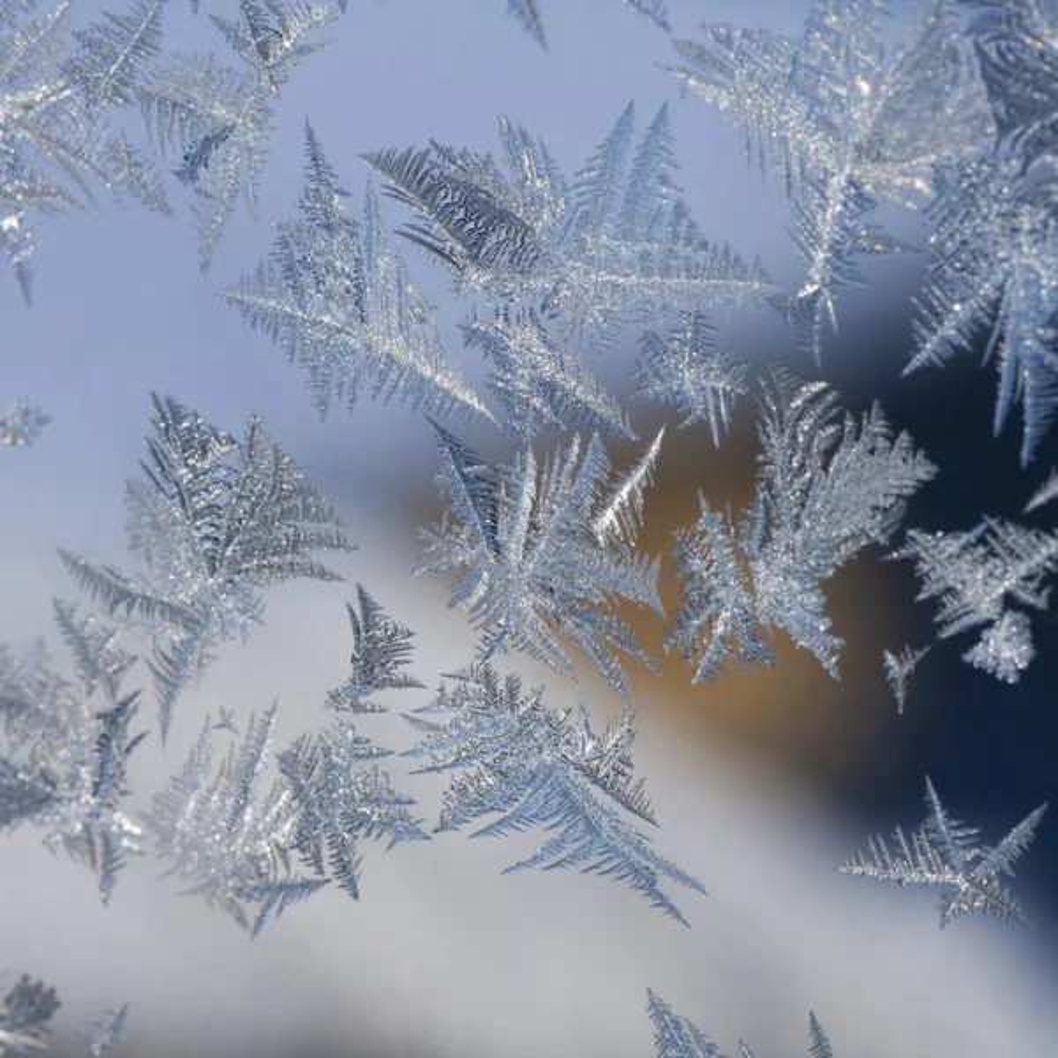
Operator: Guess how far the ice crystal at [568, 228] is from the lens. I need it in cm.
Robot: 8.6 cm, roughly.
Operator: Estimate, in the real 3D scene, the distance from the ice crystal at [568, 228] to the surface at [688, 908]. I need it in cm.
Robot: Around 4.2 cm, point to point.
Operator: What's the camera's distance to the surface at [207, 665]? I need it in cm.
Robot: It's roughly 8.8 cm from the lens.
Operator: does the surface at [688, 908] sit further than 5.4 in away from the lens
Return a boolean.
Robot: false
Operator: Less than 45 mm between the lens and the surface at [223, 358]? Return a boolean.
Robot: false
